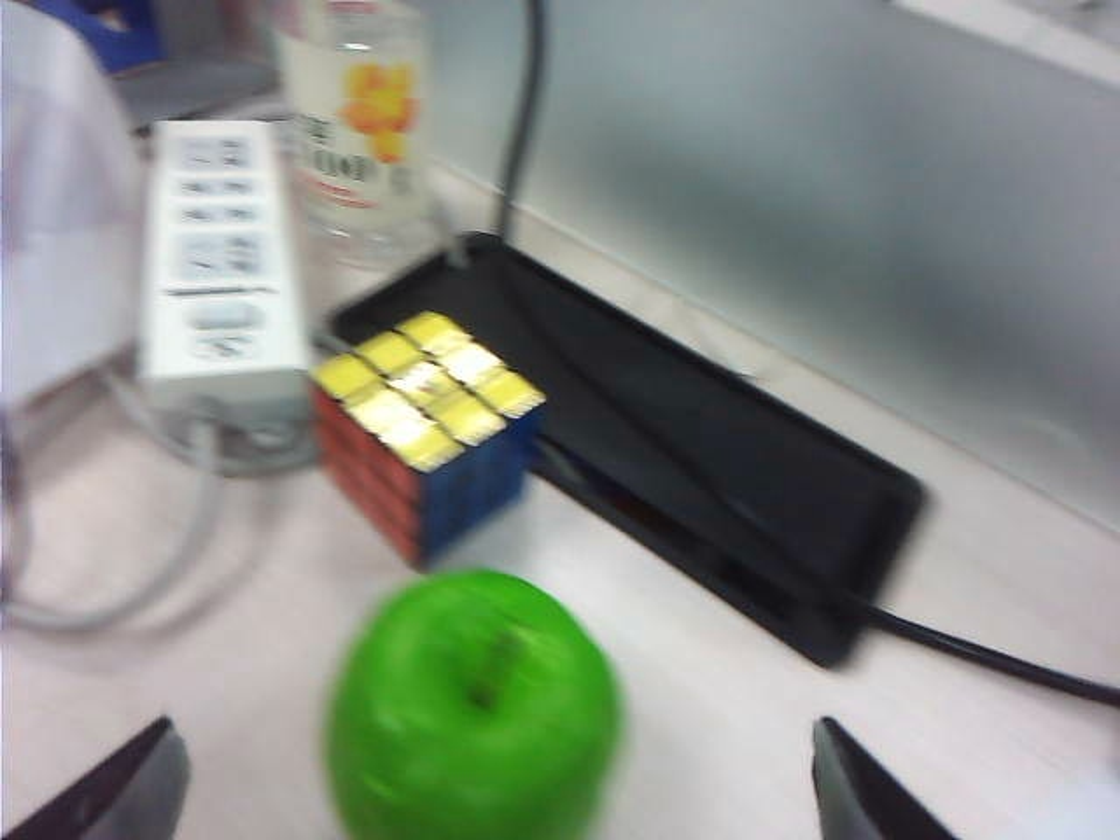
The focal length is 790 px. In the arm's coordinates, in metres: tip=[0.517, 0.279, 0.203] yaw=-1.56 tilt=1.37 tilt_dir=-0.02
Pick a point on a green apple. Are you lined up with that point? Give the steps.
Green apple: at (475, 709)
Where the gripper would land if lowered vertically: below the image
Gap right in the image ≈ -0.002 m
Gap up in the image ≈ 0.048 m
Image right, in the arm's axes = (cos(yaw), sin(yaw)) = (cos(-1.56), sin(-1.56)) = (0.011, -1.000)
Image up, in the arm's axes = (-sin(yaw), cos(yaw)) = (1.000, 0.011)
Move = gap right × image right + gap up × image up = -0.002 × (0.011, -1.000) + 0.048 × (1.000, 0.011) = (0.048, 0.003) m
Goal = tip + move = (0.517, 0.279) + (0.048, 0.003) = (0.565, 0.282) m
Distance to move = √(0.048² + 0.003²) = 0.048 m
Lined up (within 0.02 m)? 0.048 ≥ 0.02, so no
